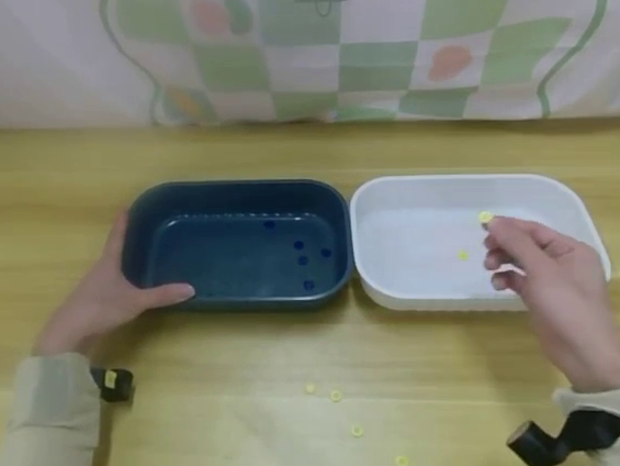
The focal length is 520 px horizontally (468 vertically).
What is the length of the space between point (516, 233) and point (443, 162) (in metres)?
0.29

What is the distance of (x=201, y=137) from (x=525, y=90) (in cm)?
43.1

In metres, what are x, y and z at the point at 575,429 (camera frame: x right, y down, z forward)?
(0.176, 0.144, 0.383)

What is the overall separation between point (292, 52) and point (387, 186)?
20.0cm

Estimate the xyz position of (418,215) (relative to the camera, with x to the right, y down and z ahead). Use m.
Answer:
(0.120, -0.022, 0.595)

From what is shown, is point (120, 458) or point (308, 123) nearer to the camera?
point (120, 458)

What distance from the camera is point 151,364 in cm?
54.7

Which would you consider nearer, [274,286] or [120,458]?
[120,458]

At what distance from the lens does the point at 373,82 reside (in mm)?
662

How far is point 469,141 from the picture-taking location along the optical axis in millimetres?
731

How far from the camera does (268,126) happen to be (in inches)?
29.38

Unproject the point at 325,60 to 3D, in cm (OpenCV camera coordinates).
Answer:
(1.8, -22.0, 58.5)

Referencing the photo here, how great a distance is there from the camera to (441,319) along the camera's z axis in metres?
0.58

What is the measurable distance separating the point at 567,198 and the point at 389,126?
0.27 metres

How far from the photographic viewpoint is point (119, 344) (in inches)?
22.11

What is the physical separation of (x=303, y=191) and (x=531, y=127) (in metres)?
0.35

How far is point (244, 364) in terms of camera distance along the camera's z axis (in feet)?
1.80

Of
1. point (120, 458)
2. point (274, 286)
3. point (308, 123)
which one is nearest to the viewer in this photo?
point (120, 458)

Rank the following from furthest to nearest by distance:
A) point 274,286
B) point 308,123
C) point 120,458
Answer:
point 308,123, point 274,286, point 120,458

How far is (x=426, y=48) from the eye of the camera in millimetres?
571

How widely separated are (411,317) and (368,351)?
0.210 feet

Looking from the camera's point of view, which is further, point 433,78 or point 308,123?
point 308,123

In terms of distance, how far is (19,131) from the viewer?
0.74 meters
